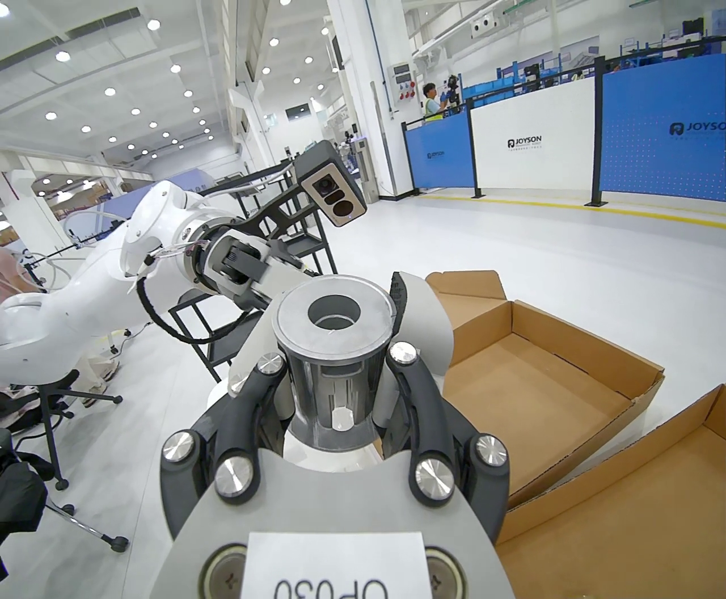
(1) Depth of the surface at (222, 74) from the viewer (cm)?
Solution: 479.4
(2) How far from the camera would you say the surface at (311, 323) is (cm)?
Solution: 9.8
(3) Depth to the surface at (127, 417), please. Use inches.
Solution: 69.1
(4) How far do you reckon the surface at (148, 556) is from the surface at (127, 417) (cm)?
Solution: 100.7
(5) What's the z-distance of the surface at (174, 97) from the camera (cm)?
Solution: 476.9
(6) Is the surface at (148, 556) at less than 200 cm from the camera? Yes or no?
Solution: Yes.
